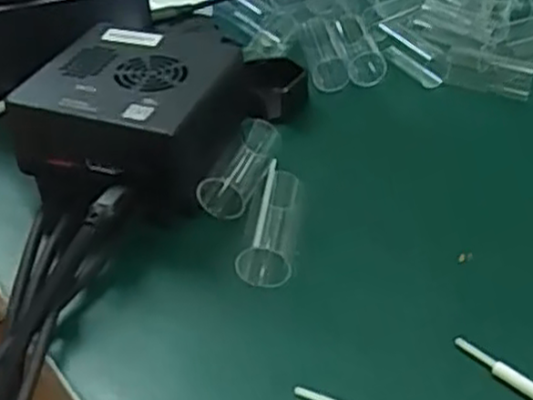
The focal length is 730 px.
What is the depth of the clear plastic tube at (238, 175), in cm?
33.0
